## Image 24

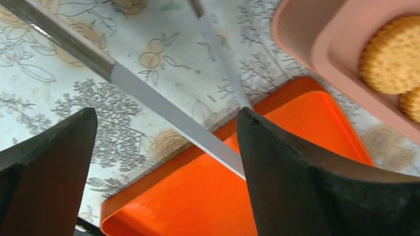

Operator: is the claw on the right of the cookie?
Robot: no
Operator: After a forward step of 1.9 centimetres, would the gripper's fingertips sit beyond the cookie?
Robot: no
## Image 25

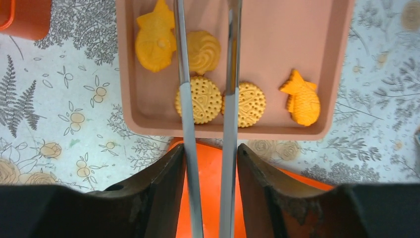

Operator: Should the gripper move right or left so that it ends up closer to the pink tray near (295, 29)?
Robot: right
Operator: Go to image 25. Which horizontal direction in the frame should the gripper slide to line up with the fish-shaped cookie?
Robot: right
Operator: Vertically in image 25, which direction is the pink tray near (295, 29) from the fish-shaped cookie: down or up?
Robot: up
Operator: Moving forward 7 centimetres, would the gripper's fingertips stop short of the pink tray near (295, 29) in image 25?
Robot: yes
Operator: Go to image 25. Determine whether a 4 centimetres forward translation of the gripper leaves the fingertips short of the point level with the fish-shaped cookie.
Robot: yes
